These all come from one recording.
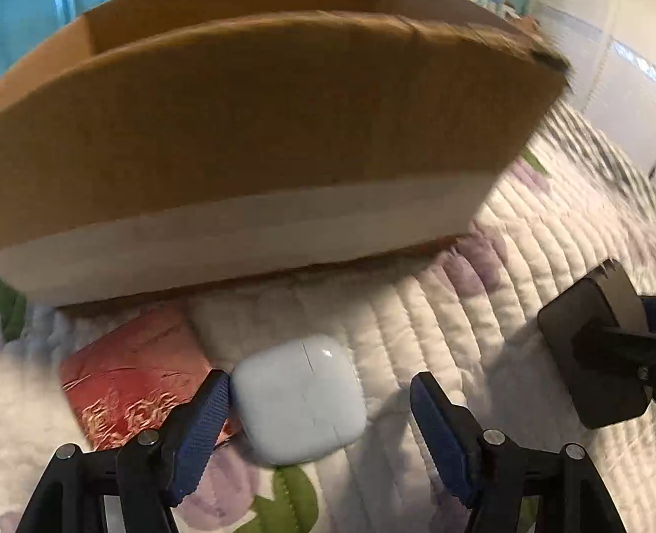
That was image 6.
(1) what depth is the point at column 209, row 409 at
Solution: Approx. 0.09 metres.
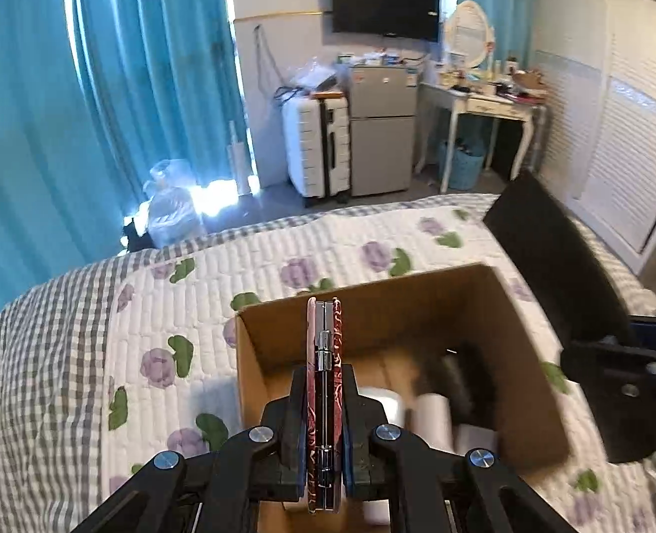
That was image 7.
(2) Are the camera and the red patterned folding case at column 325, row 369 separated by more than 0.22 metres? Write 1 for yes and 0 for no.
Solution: 0
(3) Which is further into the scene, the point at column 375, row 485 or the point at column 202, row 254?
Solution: The point at column 202, row 254.
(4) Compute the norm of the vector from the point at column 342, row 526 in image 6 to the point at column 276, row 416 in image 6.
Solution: Approx. 0.06 metres.
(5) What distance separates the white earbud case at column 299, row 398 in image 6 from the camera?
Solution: Approx. 0.11 metres.
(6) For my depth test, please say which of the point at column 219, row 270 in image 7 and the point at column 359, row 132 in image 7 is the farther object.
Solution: The point at column 359, row 132 in image 7.
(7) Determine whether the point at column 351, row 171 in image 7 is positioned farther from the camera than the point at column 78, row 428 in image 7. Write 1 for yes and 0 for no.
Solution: 1
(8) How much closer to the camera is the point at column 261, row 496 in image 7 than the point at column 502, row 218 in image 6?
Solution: 0.11 metres.
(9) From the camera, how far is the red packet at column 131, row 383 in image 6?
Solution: Approx. 0.11 metres.
